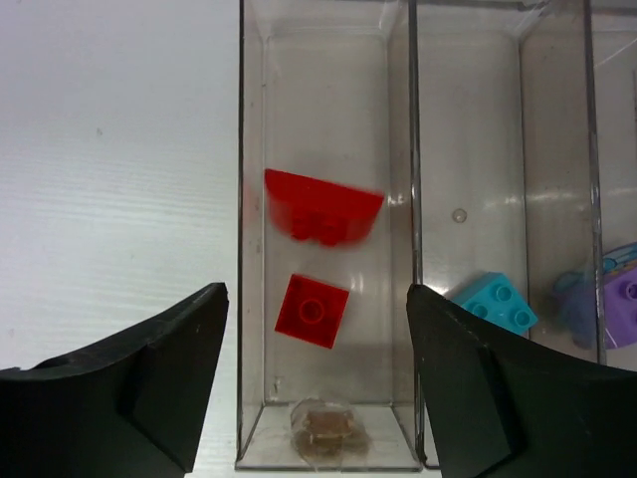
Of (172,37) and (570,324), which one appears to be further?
(172,37)

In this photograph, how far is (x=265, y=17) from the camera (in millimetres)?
238

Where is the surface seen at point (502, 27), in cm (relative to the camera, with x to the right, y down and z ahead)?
(11.3, -12.7, 23.5)

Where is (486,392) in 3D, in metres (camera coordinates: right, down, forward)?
(0.035, 0.032, 0.080)

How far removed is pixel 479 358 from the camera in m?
0.082

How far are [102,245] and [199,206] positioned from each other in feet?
0.206

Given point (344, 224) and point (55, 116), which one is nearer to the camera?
point (344, 224)

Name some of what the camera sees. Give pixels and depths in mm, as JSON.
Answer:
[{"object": "containers", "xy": [413, 149], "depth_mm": 207}]

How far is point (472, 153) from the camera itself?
0.760ft

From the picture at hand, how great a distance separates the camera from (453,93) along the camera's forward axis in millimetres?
234

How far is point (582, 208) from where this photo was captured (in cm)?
17.9

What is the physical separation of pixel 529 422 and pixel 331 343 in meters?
0.143

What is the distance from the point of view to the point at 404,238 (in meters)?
0.226

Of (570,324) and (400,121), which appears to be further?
(400,121)

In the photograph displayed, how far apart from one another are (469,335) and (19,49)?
297 mm

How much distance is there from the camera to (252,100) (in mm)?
233

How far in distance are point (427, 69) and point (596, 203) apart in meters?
0.121

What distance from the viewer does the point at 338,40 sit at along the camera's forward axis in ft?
0.774
